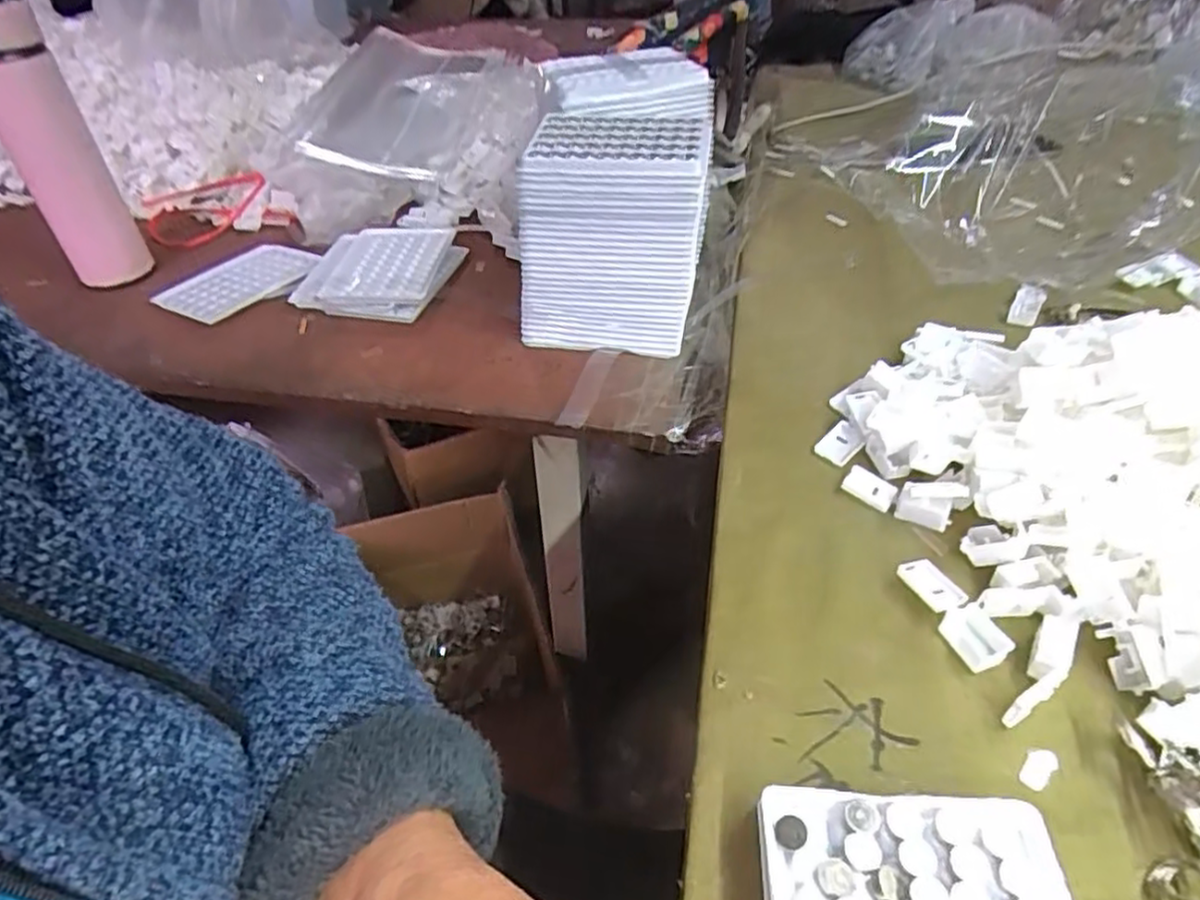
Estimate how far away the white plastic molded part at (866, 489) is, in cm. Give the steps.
Edge pixels: (845, 475), (893, 504)
Real size ≈ 3.0 cm
Size in the image = √((893 − 845)² + (504 − 475)²) = 56 px
Focal length ≈ 710 px
Distance = focal length × real size ÷ size in the image = 710 × 3.0 ÷ 56 = 38.0 cm
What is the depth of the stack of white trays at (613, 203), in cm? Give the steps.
Edge pixels: (627, 52), (604, 350)
Real size ≈ 25.0 cm
Size in the image = √((627 − 604)² + (350 − 52)²) = 299 px
Distance = focal length × real size ÷ size in the image = 710 × 25.0 ÷ 299 = 59.4 cm
